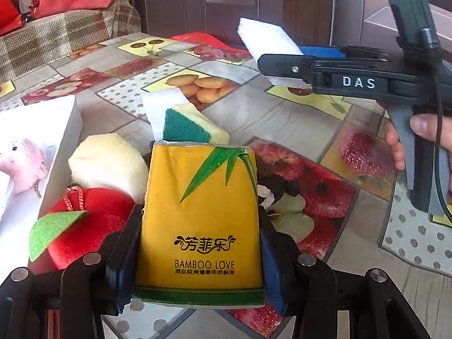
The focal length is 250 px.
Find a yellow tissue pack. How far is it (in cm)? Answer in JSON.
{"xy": [201, 208], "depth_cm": 9.9}
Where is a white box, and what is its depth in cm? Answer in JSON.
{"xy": [62, 146], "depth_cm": 20.5}
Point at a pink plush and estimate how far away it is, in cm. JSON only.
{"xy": [21, 163], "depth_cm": 18.6}
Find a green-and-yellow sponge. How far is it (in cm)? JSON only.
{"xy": [193, 126], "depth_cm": 20.6}
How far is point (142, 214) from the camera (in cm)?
10.1
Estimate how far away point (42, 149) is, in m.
0.259
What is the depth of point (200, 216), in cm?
9.7
